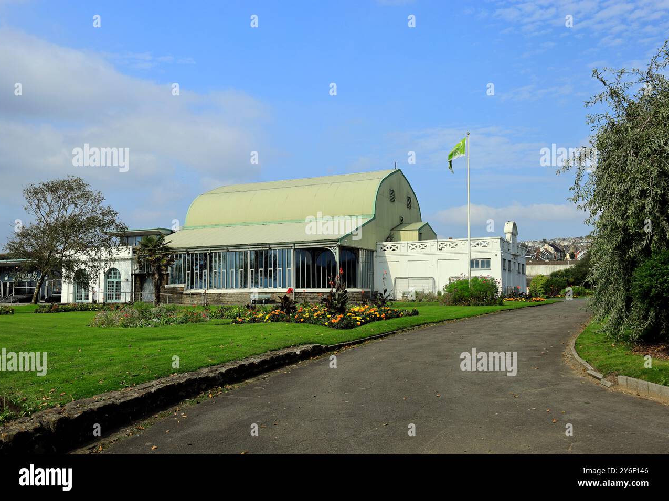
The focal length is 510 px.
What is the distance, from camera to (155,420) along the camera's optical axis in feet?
26.2

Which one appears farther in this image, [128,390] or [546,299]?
[546,299]

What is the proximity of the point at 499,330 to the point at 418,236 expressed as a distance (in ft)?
94.8

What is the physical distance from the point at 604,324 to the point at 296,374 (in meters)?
7.82

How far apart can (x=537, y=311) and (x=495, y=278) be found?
11.4 meters

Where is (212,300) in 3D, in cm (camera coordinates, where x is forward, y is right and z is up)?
(4130, -979, -399)

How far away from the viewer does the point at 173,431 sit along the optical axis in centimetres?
729

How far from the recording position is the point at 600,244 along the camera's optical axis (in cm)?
1247

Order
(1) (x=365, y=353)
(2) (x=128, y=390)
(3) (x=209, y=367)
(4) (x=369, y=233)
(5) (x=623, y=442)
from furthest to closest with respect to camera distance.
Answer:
(4) (x=369, y=233) > (1) (x=365, y=353) > (3) (x=209, y=367) > (2) (x=128, y=390) > (5) (x=623, y=442)

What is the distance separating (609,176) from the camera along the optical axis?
39.3 feet

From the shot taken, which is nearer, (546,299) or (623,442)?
(623,442)

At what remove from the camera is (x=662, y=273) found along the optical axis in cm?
1039

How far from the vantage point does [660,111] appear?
1121 cm

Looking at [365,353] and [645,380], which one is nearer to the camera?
[645,380]

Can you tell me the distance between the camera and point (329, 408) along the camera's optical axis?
8180mm

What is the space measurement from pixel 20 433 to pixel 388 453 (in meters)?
4.45

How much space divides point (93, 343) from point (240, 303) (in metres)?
25.8

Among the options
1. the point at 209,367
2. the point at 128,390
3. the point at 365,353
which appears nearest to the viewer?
the point at 128,390

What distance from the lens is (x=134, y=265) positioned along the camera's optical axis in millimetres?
48128

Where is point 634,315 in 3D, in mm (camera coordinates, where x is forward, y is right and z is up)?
(11776, 6862, -1484)

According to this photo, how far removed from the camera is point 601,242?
489 inches

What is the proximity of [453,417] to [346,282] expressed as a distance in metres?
30.8

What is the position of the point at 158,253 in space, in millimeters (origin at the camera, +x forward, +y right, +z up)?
(38886, -13351, -258)
